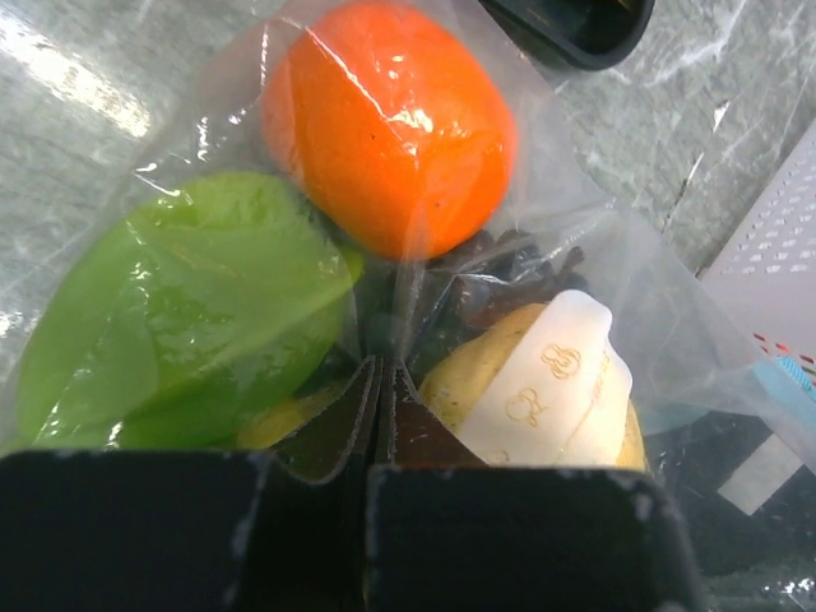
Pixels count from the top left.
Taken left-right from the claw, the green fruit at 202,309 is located four centimetres to the left.
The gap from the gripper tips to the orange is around seven centimetres.
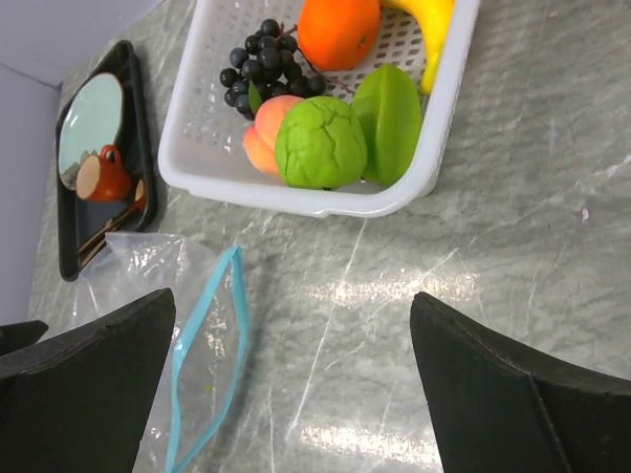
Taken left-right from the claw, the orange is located three centimetres to the right.
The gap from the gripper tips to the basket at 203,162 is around twenty-eight centimetres.
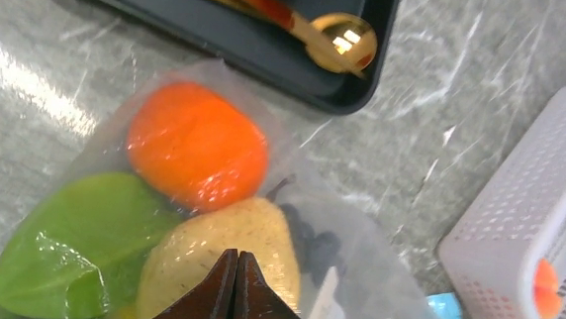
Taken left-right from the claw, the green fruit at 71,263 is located seven centimetres to the left.
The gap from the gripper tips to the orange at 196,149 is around six centimetres.
